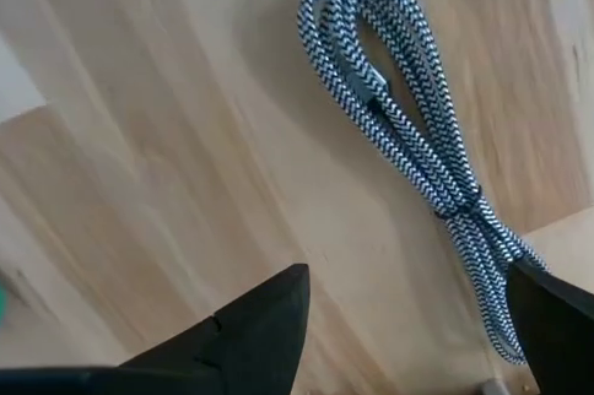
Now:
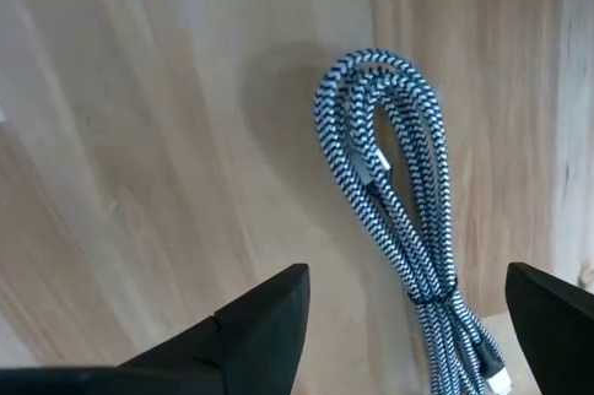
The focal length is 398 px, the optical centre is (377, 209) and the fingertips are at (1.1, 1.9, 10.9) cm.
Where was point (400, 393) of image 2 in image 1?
[454, 329]
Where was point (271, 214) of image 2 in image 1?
[287, 154]
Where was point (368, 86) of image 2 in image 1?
out of view
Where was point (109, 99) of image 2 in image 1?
[125, 67]
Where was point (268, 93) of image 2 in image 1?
[260, 33]
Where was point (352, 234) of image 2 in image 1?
[367, 160]
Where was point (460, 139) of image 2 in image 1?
[453, 41]
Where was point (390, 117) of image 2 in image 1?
[375, 28]
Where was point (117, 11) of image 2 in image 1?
out of view
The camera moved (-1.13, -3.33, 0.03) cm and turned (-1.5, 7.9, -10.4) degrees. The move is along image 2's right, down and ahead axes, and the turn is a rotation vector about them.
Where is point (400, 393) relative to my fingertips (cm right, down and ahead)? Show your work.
In image 1: (454, 329)
Lens distortion: small
With the camera's turn undone = (454, 329) rotated by (1.5, -7.9, 10.4) degrees = (377, 323)
Disparity in y = 323 − 393 = -70 px
Pixels from centre = 323 − 209 = 114 px
Depth = (focal length × move down − pixels from centre × move ahead) ÷ disparity = (398 × (-3.33) − 114 × 0.03) ÷ (-70) = (-1325.34 − 3.42) ÷ (-70) = -1328.76 ÷ (-70) = 19.0 cm
Right of the camera = (x − centre x) × depth ÷ focal length = (400 − 377) × 19.0 ÷ 398 = 1.1 cm
Down from the camera = (y − centre y) × depth ÷ focal length = (393 − 209) × 19.0 ÷ 398 = 8.8 cm
From the fingertips = (right, down, depth) − fingertips = (1.1, 8.8, 19.0) − (1.1, 1.9, 10.9) = (0.0, 6.9, 8.1) cm
Between the fingers? no
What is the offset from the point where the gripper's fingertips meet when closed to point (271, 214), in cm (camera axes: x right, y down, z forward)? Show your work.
In image 1: (287, 154)
Lens distortion: small
With the camera's turn undone = (287, 154) rotated by (1.5, -7.9, 10.4) degrees = (240, 120)
Disparity in y = 120 − 214 = -94 px
Pixels from centre = 120 − 209 = -89 px
Depth = (focal length × move down − pixels from centre × move ahead) ÷ disparity = (398 × (-3.33) − (-89) × 0.03) ÷ (-94) = (-1325.34 − (-2.67)) ÷ (-94) = -1322.67 ÷ (-94) = 14.1 cm
Right of the camera = (x − centre x) × depth ÷ focal length = (271 − 377) × 14.1 ÷ 398 = -3.8 cm
Down from the camera = (y − centre y) × depth ÷ focal length = (214 − 209) × 14.1 ÷ 398 = 0.2 cm
From the fingertips = (right, down, depth) − fingertips = (-3.8, 0.2, 14.1) − (1.1, 1.9, 10.9) = (-4.9, -1.7, 3.2) cm
Between the fingers? no
